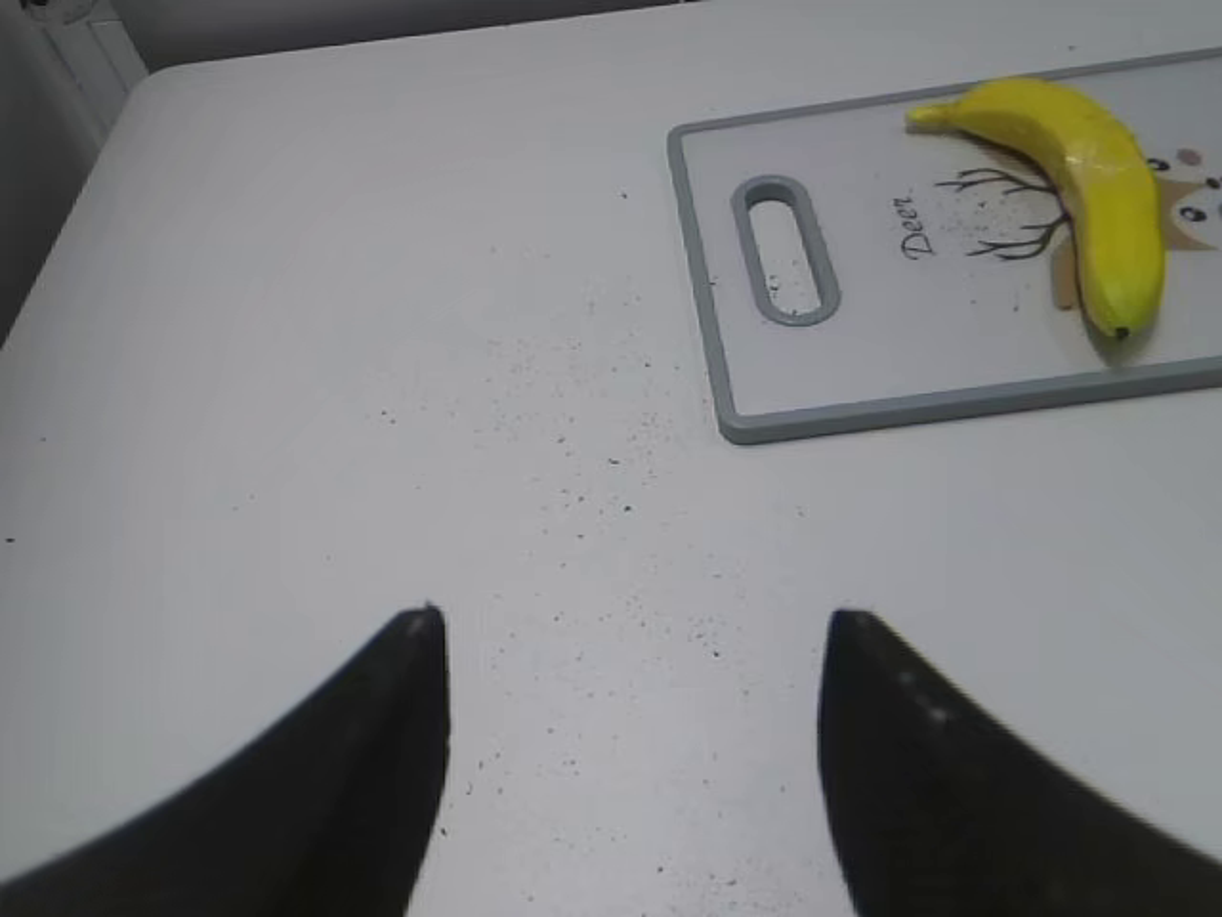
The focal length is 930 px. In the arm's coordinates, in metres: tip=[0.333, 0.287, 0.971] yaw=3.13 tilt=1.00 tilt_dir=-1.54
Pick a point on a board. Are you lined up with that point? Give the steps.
Board: pixel (860, 365)
Going straight down, the gripper lands: below the image
Gap right in the image ~ 0.092 m
Gap up in the image ~ 0.228 m
Image right, in the arm's axes = (cos(yaw), sin(yaw)) = (cos(3.13), sin(3.13)) = (-1.000, 0.012)
Image up, in the arm's axes = (-sin(yaw), cos(yaw)) = (-0.012, -1.000)
Move = gap right * image right + gap up * image up = 0.092 * (-1.000, 0.012) + 0.228 * (-0.012, -1.000) = (-0.095, -0.227) m
Target = tip + move = (0.333, 0.287) + (-0.095, -0.227) = (0.238, 0.060) m
Distance to move = sqrt((-0.095)**2 + (-0.227)**2) = 0.246 m
Lined up (within 0.02 m)? 0.246 >= 0.02, so no
